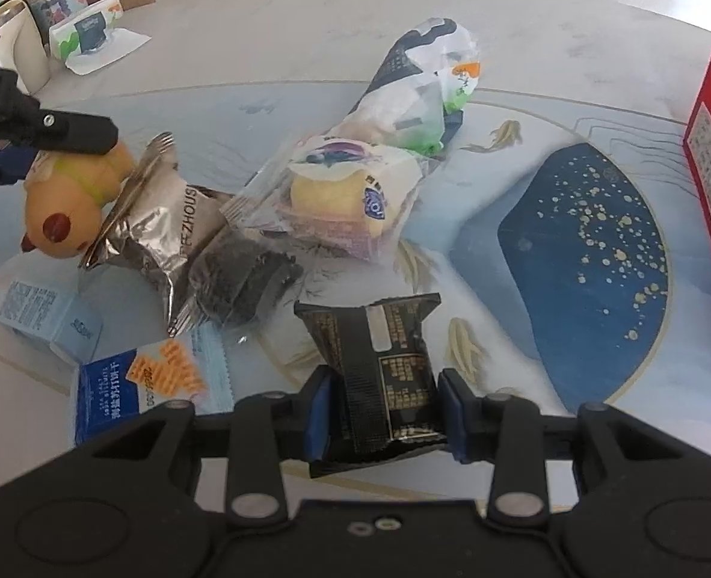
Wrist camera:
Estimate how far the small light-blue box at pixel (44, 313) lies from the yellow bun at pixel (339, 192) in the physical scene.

I get 6.9in.

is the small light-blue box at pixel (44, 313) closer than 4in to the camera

no

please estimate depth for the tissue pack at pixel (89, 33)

Looks like 18.0in.

